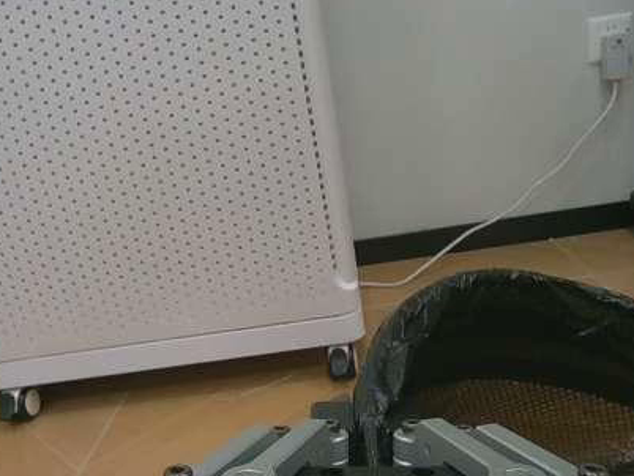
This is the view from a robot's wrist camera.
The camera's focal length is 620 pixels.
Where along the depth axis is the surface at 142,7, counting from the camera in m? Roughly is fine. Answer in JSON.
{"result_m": 0.8}
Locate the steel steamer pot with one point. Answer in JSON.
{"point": null}
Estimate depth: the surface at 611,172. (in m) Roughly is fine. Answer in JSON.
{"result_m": 1.3}
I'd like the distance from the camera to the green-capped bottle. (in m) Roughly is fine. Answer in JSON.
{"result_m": null}
